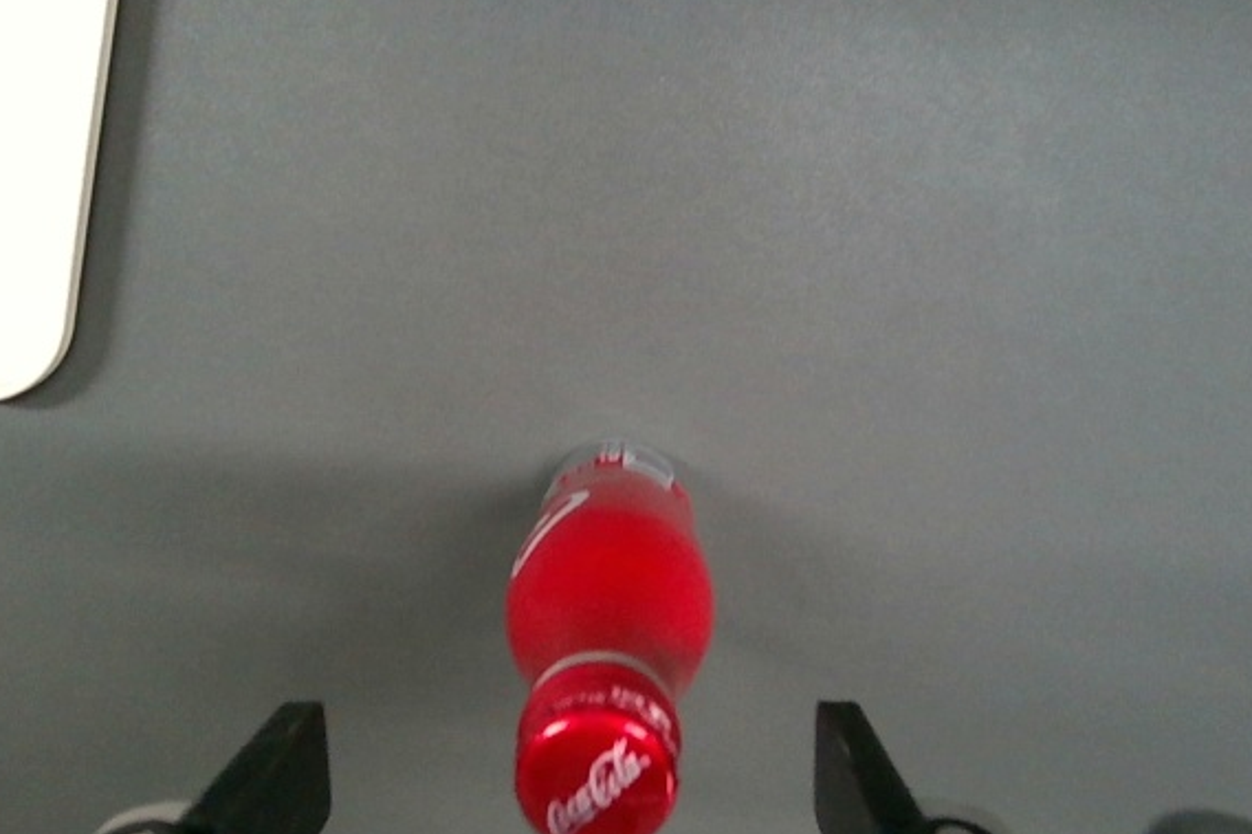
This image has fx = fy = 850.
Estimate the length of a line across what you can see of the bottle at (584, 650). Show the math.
Physical span ≈ 4.2 cm
Edge pixels: (511, 650), (705, 650)
Apparent span = 705 - 511 = 194 px
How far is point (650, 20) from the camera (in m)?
0.289
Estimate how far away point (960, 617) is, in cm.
31.6
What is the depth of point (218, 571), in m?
0.314
